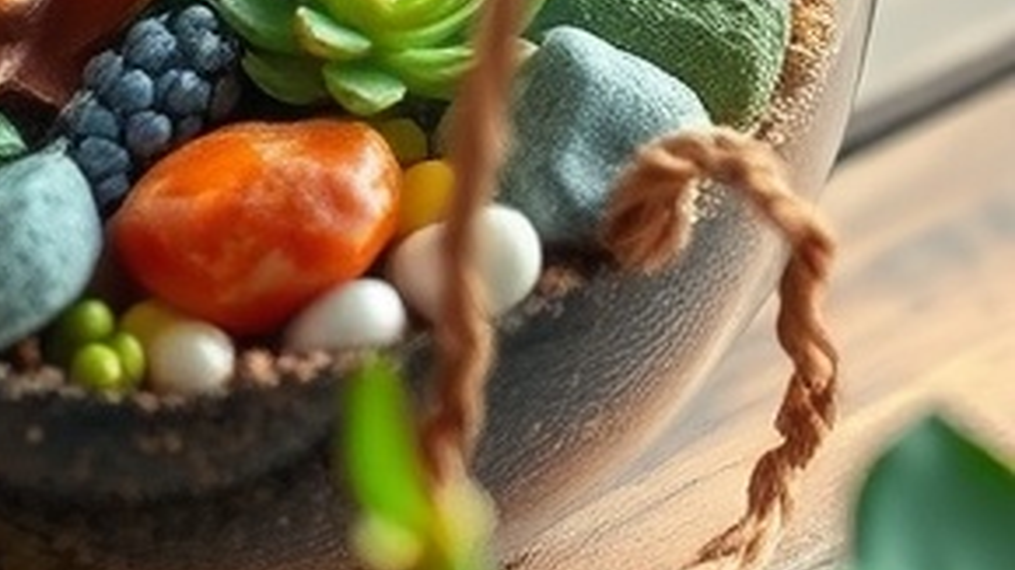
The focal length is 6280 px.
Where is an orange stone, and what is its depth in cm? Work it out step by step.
Position in the image: (260, 218)
Opposite edges: (120, 260), (404, 176)
Span in pixels = sqrt((404 - 120)^2 + (260 - 176)^2) = 296 px
Real span ≈ 3.7 cm
Depth = focal length * real span / span in pixels = 6280 * 3.7 / 296 = 78.5 cm
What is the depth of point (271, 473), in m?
0.781
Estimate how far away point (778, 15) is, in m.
0.827
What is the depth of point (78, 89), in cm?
79.8
